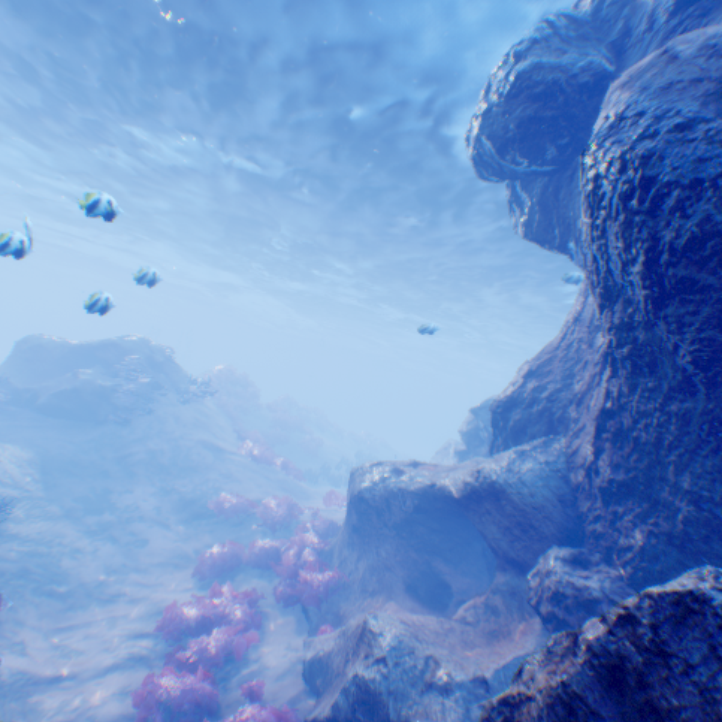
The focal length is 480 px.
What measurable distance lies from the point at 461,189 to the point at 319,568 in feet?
45.1

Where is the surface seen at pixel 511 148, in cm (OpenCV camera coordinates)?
(256, -362, 794)

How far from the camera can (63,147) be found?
22277 millimetres

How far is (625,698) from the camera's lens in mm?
3144

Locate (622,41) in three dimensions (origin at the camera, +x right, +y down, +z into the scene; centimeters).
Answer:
(385, -473, 682)

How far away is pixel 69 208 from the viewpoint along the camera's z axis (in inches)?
1308

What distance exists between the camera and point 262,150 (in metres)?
18.1

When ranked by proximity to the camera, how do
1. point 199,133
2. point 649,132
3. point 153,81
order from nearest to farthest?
point 649,132 → point 153,81 → point 199,133

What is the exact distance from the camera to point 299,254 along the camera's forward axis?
104 feet

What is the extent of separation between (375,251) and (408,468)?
18.0 meters

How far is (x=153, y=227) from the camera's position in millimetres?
33269

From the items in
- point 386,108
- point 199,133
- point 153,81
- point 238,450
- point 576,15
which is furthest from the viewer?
point 238,450

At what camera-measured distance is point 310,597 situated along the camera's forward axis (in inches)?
426

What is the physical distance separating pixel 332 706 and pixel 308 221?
21.9m

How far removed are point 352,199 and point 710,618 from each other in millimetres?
20077

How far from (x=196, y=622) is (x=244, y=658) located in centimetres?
139

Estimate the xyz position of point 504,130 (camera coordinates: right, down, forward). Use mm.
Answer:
(2379, -3845, 7755)

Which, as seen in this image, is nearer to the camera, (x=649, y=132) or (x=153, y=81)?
(x=649, y=132)

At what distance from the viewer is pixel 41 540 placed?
484 inches

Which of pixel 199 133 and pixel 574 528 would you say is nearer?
pixel 574 528

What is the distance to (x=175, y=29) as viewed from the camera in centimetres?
1235

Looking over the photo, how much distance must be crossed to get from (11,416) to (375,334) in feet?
142

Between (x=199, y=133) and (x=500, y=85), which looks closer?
(x=500, y=85)
